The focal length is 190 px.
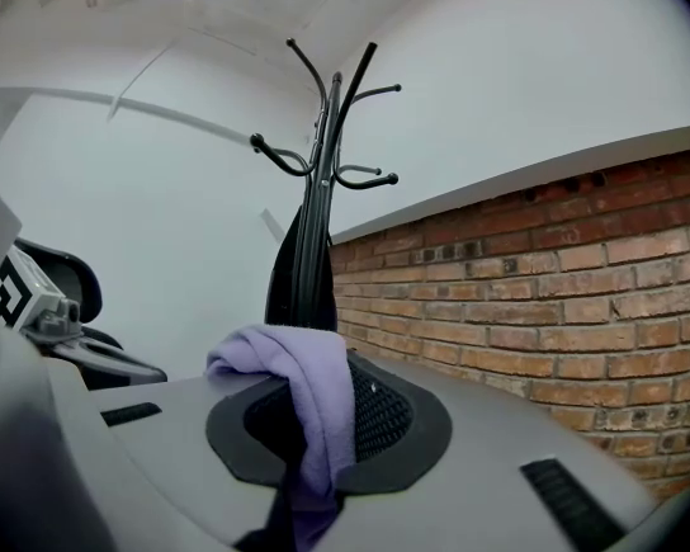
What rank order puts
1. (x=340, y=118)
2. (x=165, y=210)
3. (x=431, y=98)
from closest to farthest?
(x=340, y=118) < (x=431, y=98) < (x=165, y=210)

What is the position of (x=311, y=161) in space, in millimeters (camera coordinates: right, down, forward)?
(-59, -205, 304)

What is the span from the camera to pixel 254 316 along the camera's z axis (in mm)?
1037

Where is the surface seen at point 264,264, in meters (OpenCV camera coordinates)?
(-0.488, -0.065, 1.099)

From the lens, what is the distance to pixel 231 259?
3.219 feet

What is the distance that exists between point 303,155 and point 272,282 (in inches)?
50.89

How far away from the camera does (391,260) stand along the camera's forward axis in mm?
709

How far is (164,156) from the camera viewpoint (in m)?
0.72

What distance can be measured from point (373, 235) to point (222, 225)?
2.797 ft

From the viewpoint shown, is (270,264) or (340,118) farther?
(270,264)

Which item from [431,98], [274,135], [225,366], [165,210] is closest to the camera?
[225,366]

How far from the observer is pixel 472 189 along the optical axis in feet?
1.25

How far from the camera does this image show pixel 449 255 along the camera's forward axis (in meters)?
0.53

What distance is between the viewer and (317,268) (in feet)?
0.95

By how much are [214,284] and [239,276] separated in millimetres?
144

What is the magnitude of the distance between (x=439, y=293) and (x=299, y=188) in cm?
114.6

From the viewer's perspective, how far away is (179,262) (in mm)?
809

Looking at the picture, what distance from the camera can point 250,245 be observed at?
1.05m

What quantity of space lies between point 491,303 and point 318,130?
0.56m

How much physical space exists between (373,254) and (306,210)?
0.51 metres

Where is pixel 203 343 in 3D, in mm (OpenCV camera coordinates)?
(-749, 377, 858)

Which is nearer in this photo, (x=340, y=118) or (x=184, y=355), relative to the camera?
(x=340, y=118)

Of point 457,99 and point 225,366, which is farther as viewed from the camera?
point 457,99
